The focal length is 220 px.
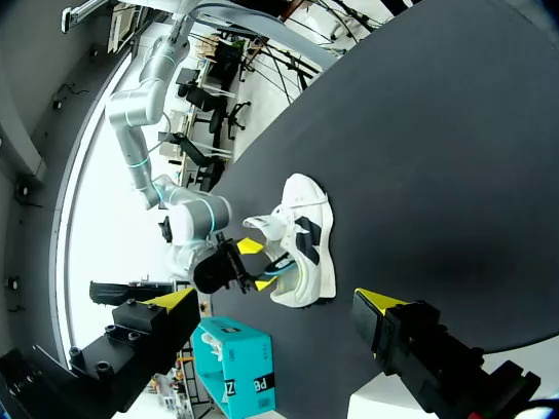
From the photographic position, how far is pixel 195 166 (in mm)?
3241

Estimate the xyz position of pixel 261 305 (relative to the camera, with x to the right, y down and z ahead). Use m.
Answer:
(-0.056, 0.301, 0.631)

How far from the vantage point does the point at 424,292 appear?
0.845 ft

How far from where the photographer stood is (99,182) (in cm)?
254.4

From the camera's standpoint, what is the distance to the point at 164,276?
2.811 metres

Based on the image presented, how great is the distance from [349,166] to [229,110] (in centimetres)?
403.0

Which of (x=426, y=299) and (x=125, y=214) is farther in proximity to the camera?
(x=125, y=214)

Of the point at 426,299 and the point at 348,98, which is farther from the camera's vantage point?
the point at 348,98

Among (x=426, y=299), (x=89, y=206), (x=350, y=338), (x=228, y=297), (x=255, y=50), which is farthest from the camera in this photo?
(x=89, y=206)

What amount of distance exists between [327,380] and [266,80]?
3.230m

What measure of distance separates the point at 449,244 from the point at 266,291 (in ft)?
1.676

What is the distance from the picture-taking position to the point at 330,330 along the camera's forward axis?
398 mm

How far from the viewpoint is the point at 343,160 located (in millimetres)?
436

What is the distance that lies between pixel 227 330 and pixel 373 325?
683mm

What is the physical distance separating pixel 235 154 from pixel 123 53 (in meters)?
3.312

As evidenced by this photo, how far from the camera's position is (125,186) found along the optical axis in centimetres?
280.3

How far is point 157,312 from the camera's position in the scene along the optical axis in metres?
0.066

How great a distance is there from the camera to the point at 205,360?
0.747 m

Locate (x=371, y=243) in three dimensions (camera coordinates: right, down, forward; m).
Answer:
(0.163, 0.061, 0.357)

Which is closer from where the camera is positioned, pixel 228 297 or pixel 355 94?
pixel 355 94

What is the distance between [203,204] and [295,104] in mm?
405

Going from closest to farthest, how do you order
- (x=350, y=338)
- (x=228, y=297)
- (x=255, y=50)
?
(x=350, y=338) → (x=228, y=297) → (x=255, y=50)

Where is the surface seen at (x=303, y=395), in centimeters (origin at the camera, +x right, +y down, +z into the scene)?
(6.5, 48.5, 40.8)
